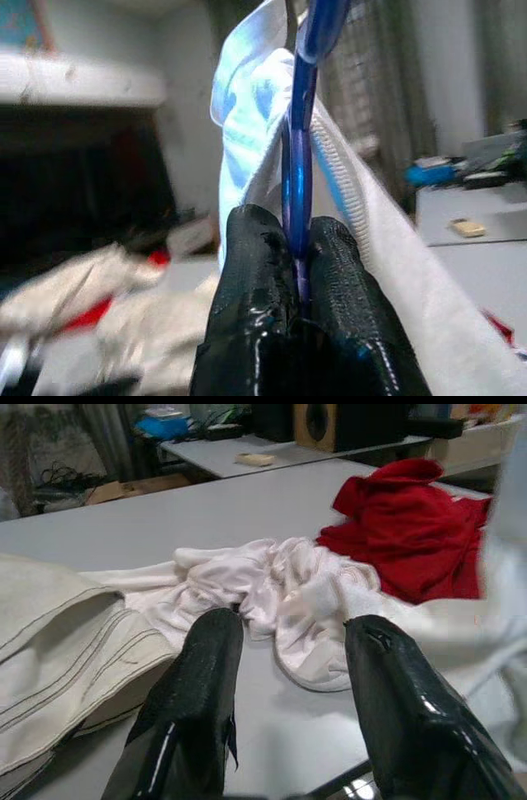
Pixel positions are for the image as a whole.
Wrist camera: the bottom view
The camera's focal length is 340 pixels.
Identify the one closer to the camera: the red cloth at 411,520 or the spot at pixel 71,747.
The spot at pixel 71,747.
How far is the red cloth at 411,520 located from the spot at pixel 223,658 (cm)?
38.6 centimetres.
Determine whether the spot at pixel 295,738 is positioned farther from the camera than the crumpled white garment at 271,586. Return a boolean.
False
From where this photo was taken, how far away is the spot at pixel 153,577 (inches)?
15.0 inches.
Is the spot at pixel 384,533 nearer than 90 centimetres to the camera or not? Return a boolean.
True
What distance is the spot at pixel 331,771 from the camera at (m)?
0.203 metres.
